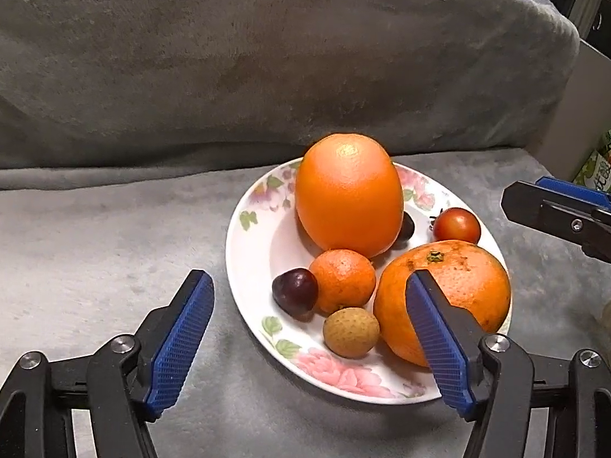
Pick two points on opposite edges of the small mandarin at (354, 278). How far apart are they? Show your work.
Physical span ≈ 3.1 cm
Opposite edges: (317, 284), (376, 275)
Span in the image = √((376 - 317)² + (284 - 275)²) = 60 px
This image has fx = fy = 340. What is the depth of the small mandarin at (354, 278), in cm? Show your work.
Distance from the camera = focal length · physical span / span in the image = 340 · 3.1 / 60 = 17.6 cm
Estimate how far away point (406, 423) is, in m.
0.14
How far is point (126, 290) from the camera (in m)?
0.17
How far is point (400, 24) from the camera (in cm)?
23.1
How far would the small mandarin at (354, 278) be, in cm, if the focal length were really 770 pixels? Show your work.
Distance from the camera = focal length · physical span / span in the image = 770 · 3.1 / 60 = 39.8 cm
